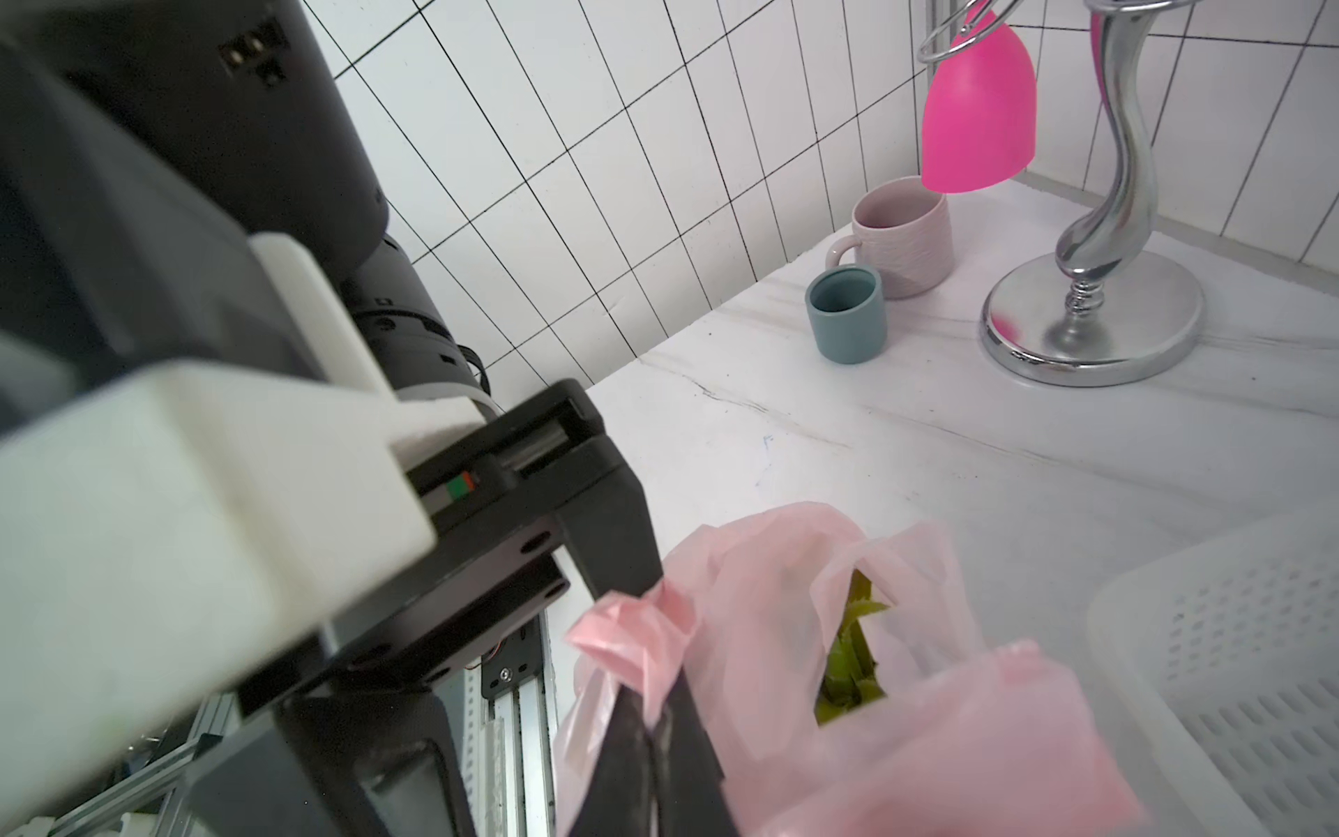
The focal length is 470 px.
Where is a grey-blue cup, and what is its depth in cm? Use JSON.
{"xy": [844, 298], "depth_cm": 51.0}
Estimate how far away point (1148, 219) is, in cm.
33.5
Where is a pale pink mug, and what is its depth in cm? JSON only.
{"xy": [899, 216], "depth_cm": 52.5}
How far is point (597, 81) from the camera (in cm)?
51.7
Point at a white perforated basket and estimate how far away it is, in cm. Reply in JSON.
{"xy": [1197, 667], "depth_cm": 25.8}
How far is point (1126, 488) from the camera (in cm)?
34.2
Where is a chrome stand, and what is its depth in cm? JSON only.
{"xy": [1071, 329], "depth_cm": 40.8}
